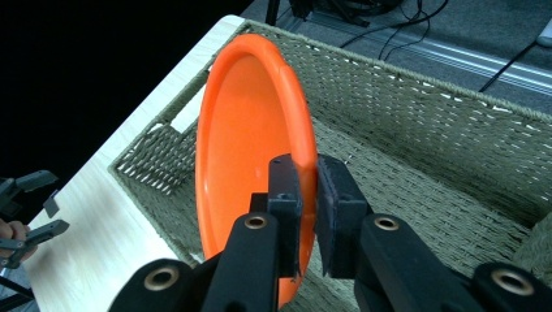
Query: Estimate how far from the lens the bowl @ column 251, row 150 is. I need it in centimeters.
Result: Approx. 19.9 cm.
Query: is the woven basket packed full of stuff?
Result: No, it's mostly empty.
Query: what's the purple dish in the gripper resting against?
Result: The dish is orange, not purple; it's clamped between the jaws.
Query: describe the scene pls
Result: A black gripper is holding an orange dish by its rim, tipped on its side over a greenish-grey woven basket. The basket sits on a light-coloured tabletop, with part of another black gripper-like device at the left edge. Dark cables run across the grey floor in the background.
